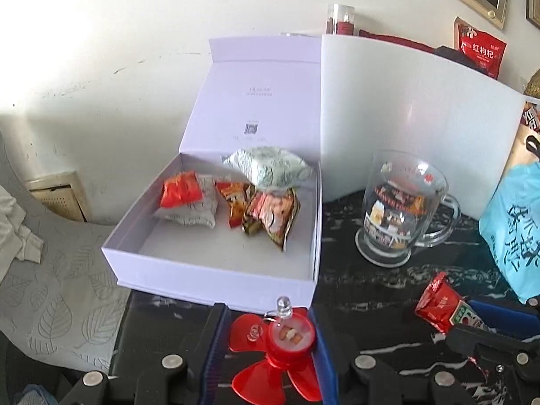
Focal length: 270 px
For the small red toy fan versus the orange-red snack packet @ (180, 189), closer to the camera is the small red toy fan.
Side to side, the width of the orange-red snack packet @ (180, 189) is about 48mm.
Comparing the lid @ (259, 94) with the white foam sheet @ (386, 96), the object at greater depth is the lid.
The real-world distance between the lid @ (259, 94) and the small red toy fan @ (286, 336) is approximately 429mm.
